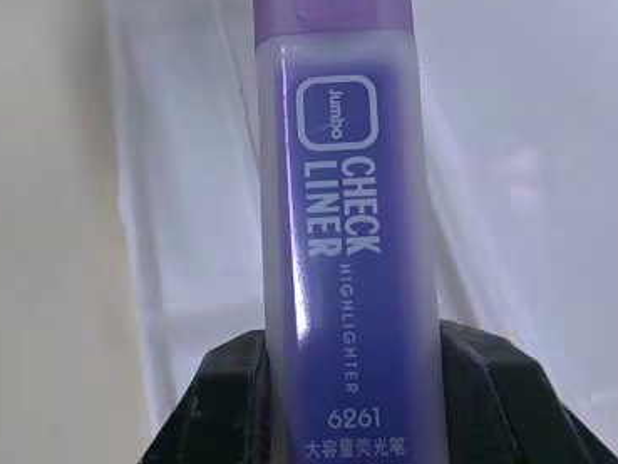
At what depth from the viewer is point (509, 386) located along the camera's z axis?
0.073m

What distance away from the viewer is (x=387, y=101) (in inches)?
3.69

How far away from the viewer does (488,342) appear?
0.087 meters

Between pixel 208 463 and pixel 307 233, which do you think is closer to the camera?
pixel 208 463

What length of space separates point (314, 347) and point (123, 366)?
10.3 centimetres

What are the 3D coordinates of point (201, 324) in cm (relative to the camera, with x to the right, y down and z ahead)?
(-2.9, 2.5, 17.8)

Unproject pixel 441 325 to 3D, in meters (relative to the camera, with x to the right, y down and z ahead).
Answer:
(0.019, 0.014, 0.095)

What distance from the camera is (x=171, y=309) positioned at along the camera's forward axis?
0.180 metres

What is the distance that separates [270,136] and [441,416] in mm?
45

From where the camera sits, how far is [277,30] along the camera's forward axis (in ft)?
0.318

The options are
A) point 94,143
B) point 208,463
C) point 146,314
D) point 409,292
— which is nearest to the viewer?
point 208,463

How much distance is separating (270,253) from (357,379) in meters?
0.021

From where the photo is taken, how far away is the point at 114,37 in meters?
0.235

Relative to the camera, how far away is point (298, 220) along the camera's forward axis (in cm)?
9.0

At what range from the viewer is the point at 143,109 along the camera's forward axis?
0.714 ft

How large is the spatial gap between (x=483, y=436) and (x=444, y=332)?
2.1 cm

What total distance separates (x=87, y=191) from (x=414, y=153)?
0.137 meters

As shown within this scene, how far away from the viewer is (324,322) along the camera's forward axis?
87mm

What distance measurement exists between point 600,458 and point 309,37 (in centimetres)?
6.6

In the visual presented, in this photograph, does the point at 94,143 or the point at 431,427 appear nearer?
the point at 431,427

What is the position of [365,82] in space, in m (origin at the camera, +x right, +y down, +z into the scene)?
(0.008, -0.021, 0.094)

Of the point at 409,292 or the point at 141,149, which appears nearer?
the point at 409,292

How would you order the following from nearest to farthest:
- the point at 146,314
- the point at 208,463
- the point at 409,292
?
the point at 208,463 → the point at 409,292 → the point at 146,314
